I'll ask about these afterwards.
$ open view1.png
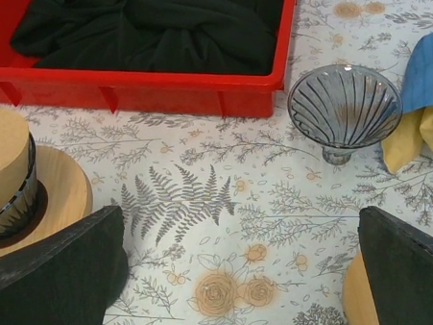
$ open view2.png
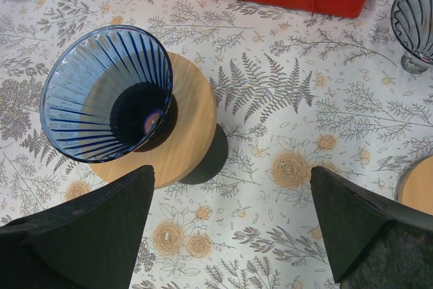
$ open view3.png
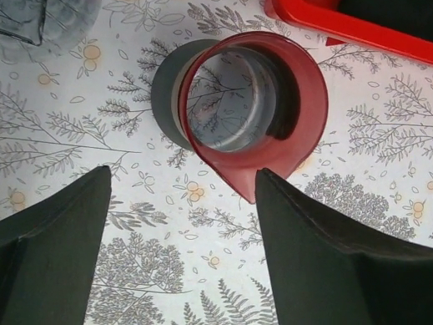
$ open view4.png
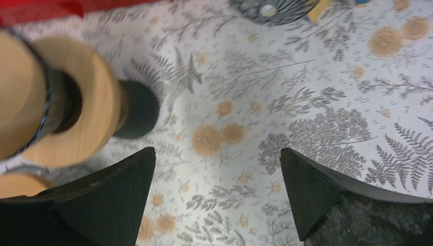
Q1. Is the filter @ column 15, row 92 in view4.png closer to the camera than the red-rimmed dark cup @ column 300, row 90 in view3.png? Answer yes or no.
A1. yes

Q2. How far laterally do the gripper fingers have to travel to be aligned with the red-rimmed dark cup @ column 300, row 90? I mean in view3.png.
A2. right 6.1 centimetres

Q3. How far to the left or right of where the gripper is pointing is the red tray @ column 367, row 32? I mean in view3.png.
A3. right 11.7 centimetres

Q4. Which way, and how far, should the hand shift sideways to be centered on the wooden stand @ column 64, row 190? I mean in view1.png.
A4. left 13.1 centimetres

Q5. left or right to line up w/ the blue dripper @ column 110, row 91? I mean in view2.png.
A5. left

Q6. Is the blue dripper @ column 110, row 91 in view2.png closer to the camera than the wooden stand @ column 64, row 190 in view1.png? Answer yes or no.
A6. yes

